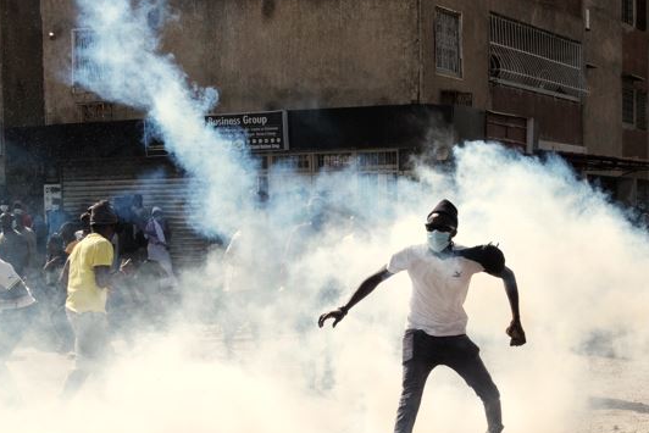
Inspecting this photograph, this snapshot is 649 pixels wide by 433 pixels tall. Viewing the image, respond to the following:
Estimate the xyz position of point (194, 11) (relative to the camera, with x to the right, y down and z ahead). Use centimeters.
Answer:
(-221, -348, 2044)

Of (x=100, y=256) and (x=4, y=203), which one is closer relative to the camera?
(x=100, y=256)

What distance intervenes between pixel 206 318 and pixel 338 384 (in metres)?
4.68

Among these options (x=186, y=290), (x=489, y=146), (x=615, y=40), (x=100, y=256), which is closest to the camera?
(x=100, y=256)

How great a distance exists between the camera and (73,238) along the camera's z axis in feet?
38.0

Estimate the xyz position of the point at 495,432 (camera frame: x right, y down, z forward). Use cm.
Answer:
(102, 129, 713)

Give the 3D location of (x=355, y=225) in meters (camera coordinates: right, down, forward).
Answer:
(0.27, 0.08, 10.52)

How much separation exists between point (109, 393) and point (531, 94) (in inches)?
634

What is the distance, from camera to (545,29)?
24.4 metres

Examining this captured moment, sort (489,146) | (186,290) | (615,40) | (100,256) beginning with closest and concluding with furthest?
1. (100,256)
2. (489,146)
3. (186,290)
4. (615,40)

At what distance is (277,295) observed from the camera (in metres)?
11.3

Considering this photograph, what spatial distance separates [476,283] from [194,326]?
4716 millimetres

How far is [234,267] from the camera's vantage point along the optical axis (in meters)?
11.6

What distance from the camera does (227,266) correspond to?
39.2 ft

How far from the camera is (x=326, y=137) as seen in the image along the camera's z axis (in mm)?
19959

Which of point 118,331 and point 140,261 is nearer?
point 118,331

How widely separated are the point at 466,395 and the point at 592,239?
3.05m

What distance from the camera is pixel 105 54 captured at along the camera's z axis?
21.6 metres

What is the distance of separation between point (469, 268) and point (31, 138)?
56.8ft

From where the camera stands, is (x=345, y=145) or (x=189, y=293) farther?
(x=345, y=145)

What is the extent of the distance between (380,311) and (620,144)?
20.2m

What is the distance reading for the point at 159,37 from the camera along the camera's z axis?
2041 centimetres

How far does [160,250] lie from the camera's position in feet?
52.2
